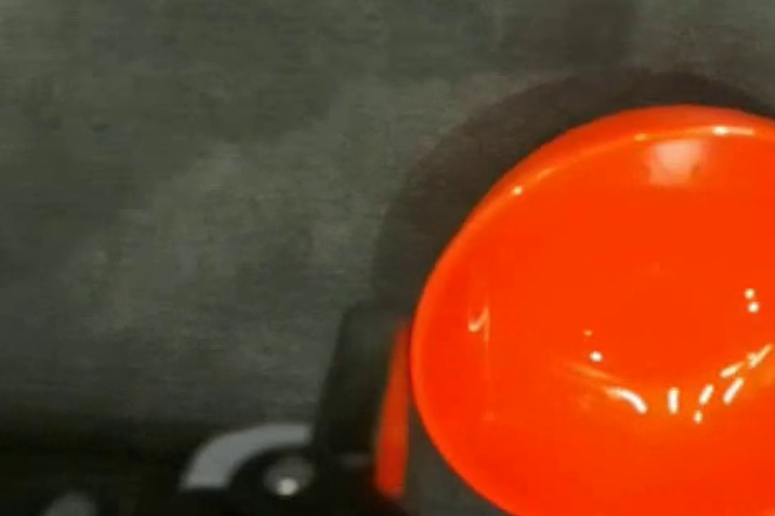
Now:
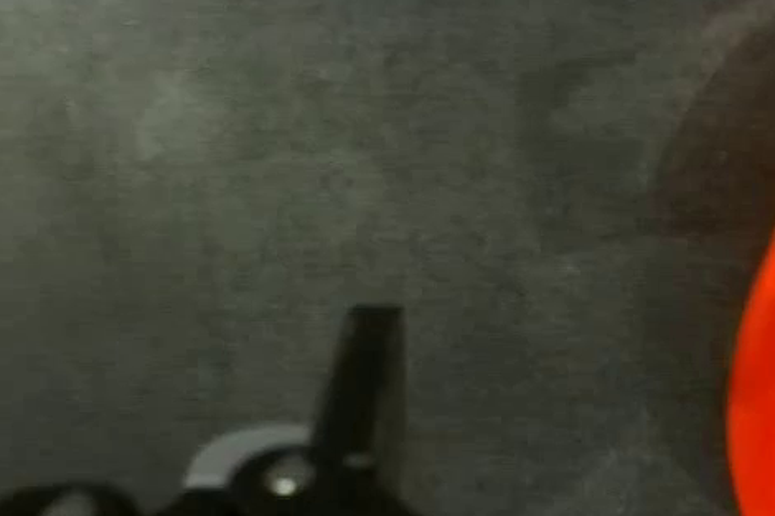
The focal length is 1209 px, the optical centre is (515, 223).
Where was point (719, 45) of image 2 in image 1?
[450, 122]
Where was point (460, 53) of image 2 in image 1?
[301, 99]
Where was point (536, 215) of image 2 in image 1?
[329, 196]
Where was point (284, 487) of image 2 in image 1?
on the gripper
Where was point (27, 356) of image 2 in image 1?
out of view
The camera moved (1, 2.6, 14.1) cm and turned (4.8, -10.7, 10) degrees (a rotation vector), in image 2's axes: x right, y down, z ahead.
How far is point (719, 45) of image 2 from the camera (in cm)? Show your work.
Same point in image 1: (450, 122)
Lens distortion: small
With the camera's turn undone = (450, 122) rotated by (-4.8, 10.7, -10) degrees = (668, 216)
Parallax in y = 216 - 45 = 171 px
Pixels from centre = 216 - 223 = -7 px
Depth = (focal length * move down - pixels from centre * move ahead) / parallax = (1209 * 2.6 - (-7) * 14.1) / 171 = (3143.4 - (-98.7)) / 171 = 3242.1 / 171 = 19.0 cm
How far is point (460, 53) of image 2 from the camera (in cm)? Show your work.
Same point in image 1: (301, 99)
Lens distortion: small
With the camera's turn undone = (301, 99) rotated by (-4.8, 10.7, -10) degrees = (519, 220)
Parallax in y = 220 - 53 = 167 px
Pixels from centre = 220 - 223 = -3 px
Depth = (focal length * move down - pixels from centre * move ahead) / parallax = (1209 * 2.6 - (-3) * 14.1) / 167 = (3143.4 - (-42.3)) / 167 = 3185.7 / 167 = 19.1 cm
